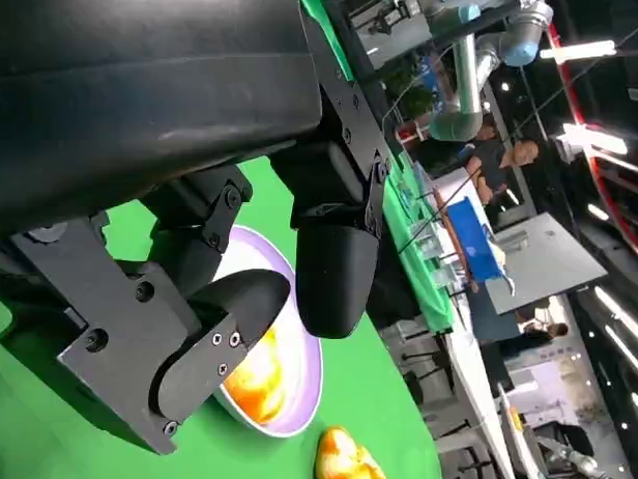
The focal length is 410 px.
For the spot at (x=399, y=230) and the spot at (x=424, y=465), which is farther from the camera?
the spot at (x=399, y=230)

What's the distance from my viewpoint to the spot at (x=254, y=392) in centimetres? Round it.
33 cm

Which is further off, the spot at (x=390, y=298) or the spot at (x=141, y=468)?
the spot at (x=390, y=298)

